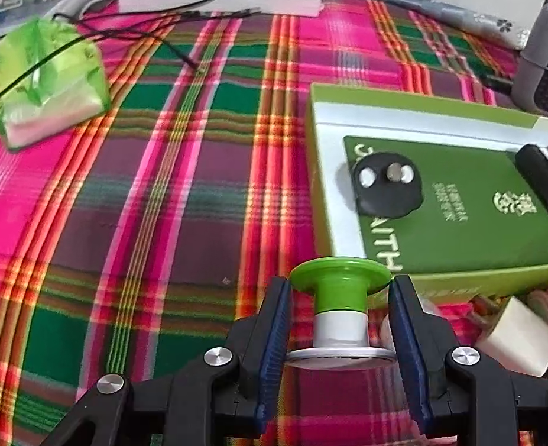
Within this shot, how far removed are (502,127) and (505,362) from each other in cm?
19.9

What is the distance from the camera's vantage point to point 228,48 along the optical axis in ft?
1.049

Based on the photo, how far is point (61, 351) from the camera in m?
0.153

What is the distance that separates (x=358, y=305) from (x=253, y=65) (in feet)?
0.838

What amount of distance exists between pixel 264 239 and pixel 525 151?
21.5 centimetres

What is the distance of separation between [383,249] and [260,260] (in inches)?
2.67

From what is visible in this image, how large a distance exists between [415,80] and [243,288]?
25.5cm

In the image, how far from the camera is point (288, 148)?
24.1cm

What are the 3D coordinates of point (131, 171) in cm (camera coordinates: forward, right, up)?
(22.3, -9.3, 3.1)

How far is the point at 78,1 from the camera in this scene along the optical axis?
420 mm

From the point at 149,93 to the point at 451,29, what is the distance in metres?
0.418

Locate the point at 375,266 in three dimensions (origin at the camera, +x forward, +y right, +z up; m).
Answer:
(0.108, 0.031, -0.014)

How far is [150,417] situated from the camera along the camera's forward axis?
0.237 feet

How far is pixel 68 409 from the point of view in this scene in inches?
5.38

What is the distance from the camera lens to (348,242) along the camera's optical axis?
19.7 centimetres

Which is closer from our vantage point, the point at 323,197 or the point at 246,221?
the point at 323,197

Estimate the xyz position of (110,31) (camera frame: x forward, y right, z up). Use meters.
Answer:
(0.340, -0.193, 0.206)

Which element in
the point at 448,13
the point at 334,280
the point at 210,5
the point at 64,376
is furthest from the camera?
the point at 448,13

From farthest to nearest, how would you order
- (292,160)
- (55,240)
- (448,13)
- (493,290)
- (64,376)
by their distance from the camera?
(448,13), (292,160), (55,240), (493,290), (64,376)

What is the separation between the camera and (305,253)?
194 millimetres

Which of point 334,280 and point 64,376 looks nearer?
point 334,280

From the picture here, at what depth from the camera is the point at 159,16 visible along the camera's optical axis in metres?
0.369

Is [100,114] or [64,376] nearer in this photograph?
[64,376]
